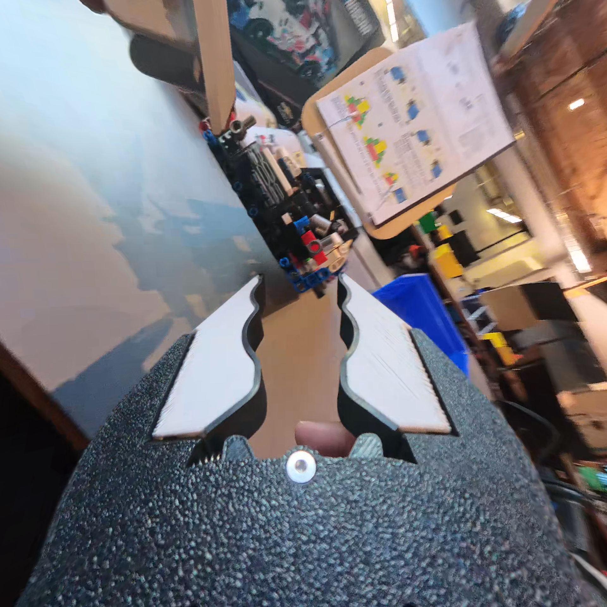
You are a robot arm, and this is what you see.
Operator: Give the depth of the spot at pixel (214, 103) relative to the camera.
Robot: 14.2 centimetres or so.
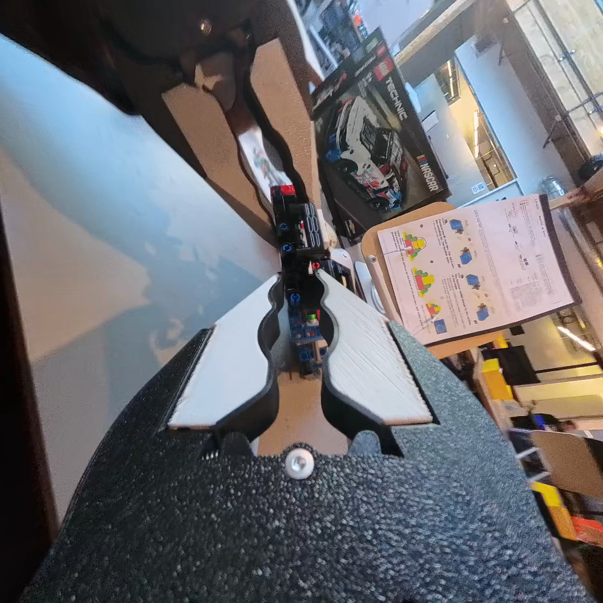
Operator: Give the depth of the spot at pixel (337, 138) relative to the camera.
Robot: 71.8 centimetres or so.
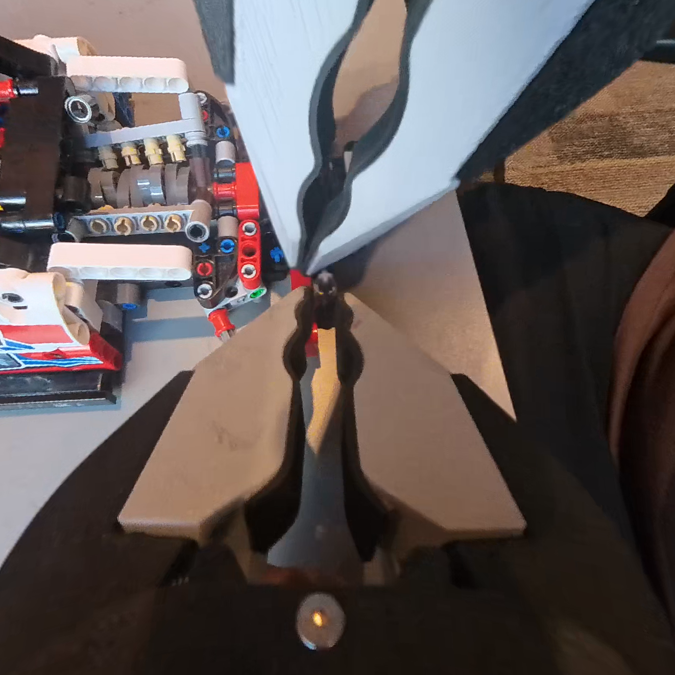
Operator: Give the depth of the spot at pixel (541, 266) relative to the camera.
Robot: 27.1 centimetres or so.
